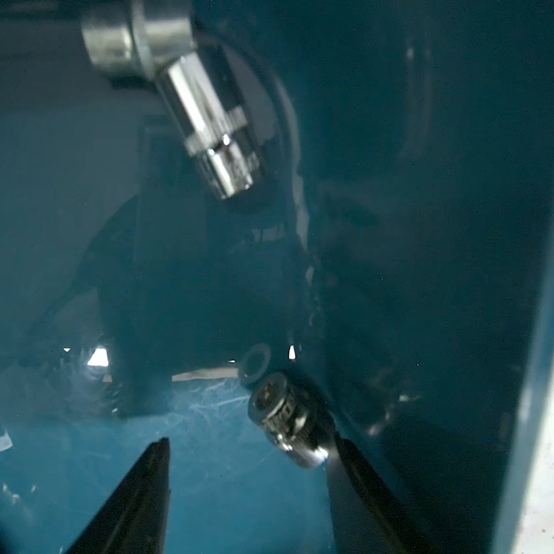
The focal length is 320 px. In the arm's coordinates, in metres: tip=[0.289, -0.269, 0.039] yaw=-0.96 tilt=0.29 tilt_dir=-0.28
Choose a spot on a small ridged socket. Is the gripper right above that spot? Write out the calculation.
Small ridged socket: at (286, 421)
Spot straight below the gripper: (236, 409)
Gap right in the image: about 0.015 m
Gap up in the image: about 0.003 m
Image right, in the arm's axes = (cos(yaw), sin(yaw)) = (cos(-0.96), sin(-0.96)) = (0.574, -0.819)
Image up, in the arm's axes = (-sin(yaw), cos(yaw)) = (0.819, 0.574)
Move = gap right * image right + gap up * image up = 0.015 * (0.574, -0.819) + 0.003 * (0.819, 0.574) = (0.011, -0.011) m
Target = tip + move = (0.289, -0.269) + (0.011, -0.011) = (0.300, -0.280) m
Distance to move = sqrt(0.011^2 + (-0.011)^2) = 0.016 m
Lined up (within 0.02 m)? 0.016 < 0.02, so yes
